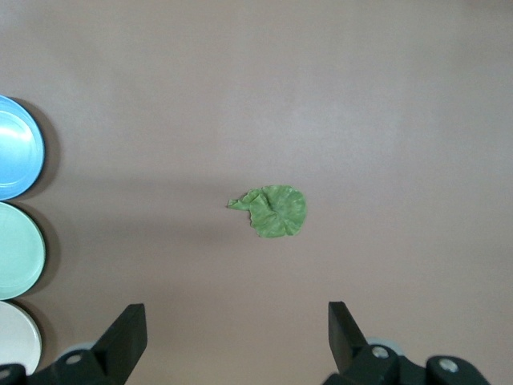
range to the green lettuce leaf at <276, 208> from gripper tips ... 43.4 centimetres
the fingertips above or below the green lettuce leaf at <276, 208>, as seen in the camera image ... below
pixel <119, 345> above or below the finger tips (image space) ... below
